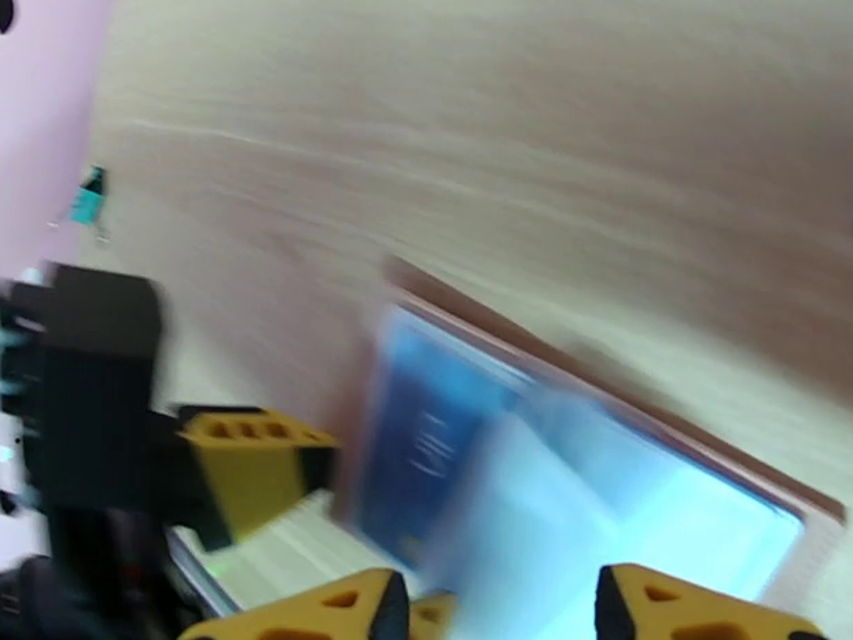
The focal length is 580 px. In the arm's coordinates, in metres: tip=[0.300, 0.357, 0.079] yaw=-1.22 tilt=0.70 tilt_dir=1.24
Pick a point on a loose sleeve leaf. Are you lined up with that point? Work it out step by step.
Loose sleeve leaf: at (529, 518)
Spot straight below the gripper: (640, 477)
Gap right in the picture ≈ -0.031 m
Gap up in the picture ≈ -0.017 m
Picture right, in the arm's axes = (cos(yaw), sin(yaw)) = (cos(-1.22), sin(-1.22)) = (0.344, -0.939)
Picture up, in the arm's axes = (-sin(yaw), cos(yaw)) = (0.939, 0.344)
Move = gap right * picture right + gap up * picture up = -0.031 * (0.344, -0.939) + (-0.017) * (0.939, 0.344) = (-0.027, 0.023) m
New position = tip + move = (0.300, 0.357) + (-0.027, 0.023) = (0.273, 0.380) m
Distance to move = sqrt((-0.027)^2 + 0.023^2) = 0.035 m
Lined up (within 0.02 m)? 0.035 >= 0.02, so no
